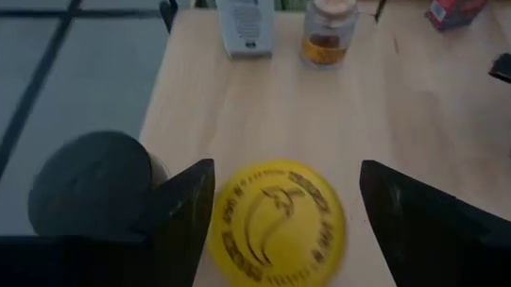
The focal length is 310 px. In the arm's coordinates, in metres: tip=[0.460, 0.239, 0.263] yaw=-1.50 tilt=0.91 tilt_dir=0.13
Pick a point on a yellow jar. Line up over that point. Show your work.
Yellow jar: pixel (277, 222)
Going straight down, the gripper lands at: (290, 174)
Offset right in the picture ≈ -0.005 m
Offset up in the picture ≈ -0.019 m
Picture right, in the arm's axes = (cos(yaw), sin(yaw)) = (cos(-1.50), sin(-1.50)) = (0.071, -0.997)
Picture up, in the arm's axes = (-sin(yaw), cos(yaw)) = (0.997, 0.071)
Move = offset right × picture right + offset up × picture up = -0.005 × (0.071, -0.997) + (-0.019) × (0.997, 0.071) = (-0.019, 0.004) m
New position = tip + move = (0.460, 0.239) + (-0.019, 0.004) = (0.441, 0.243) m
Length of the move = √((-0.019)² + 0.004²) = 0.019 m
Lined up already (within 0.02 m)? 0.019 < 0.02, so yes
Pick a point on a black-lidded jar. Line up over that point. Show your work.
Black-lidded jar: pixel (90, 183)
Going straight down, the gripper lands at: (290, 174)
Offset right in the picture ≈ -0.069 m
Offset up in the picture ≈ -0.006 m
Picture right, in the arm's axes = (cos(yaw), sin(yaw)) = (cos(-1.50), sin(-1.50)) = (0.071, -0.997)
Picture up, in the arm's axes = (-sin(yaw), cos(yaw)) = (0.997, 0.071)
Move = offset right × picture right + offset up × picture up = -0.069 × (0.071, -0.997) + (-0.006) × (0.997, 0.071) = (-0.011, 0.068) m
New position = tip + move = (0.460, 0.239) + (-0.011, 0.068) = (0.449, 0.307) m
Length of the move = √((-0.011)² + 0.068²) = 0.069 m
Lined up already (within 0.02 m)? 0.069 ≥ 0.02, so no
